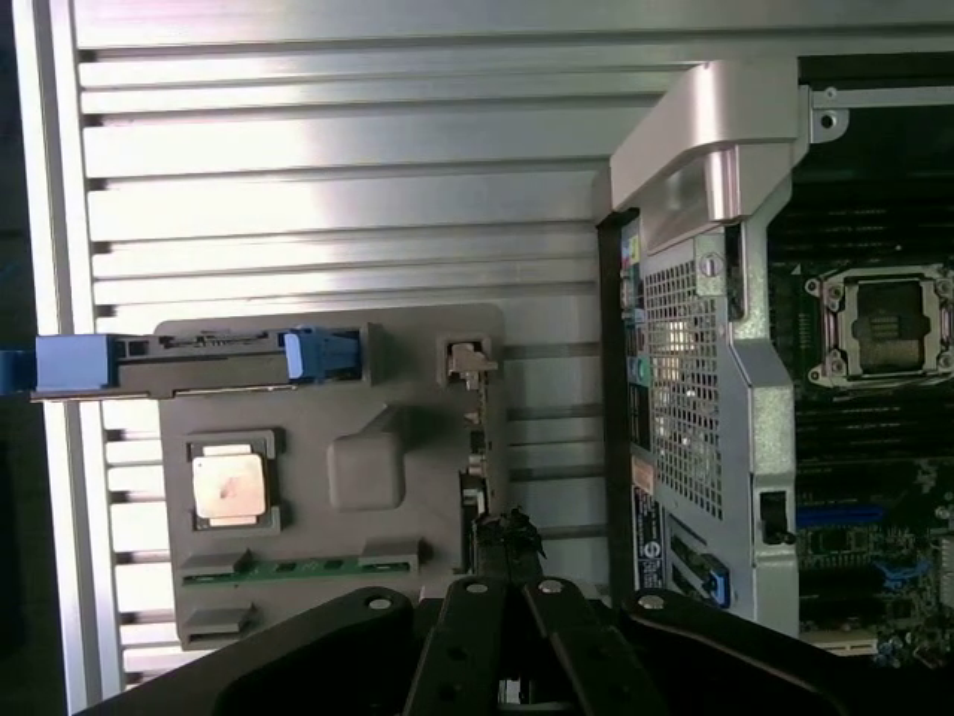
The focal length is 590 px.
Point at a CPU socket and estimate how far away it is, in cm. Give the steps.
Pixel: (886, 313)
Edges: (877, 267), (883, 386)
Size in pixels = √((883 - 877)² + (386 - 267)²) = 119 px
Physical size ≈ 7.5 cm
Distance = focal length · physical size / size in pixels = 590 · 7.5 / 119 = 37.2 cm
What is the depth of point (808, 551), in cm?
37.1
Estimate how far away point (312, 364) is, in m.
0.221
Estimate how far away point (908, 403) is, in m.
0.367
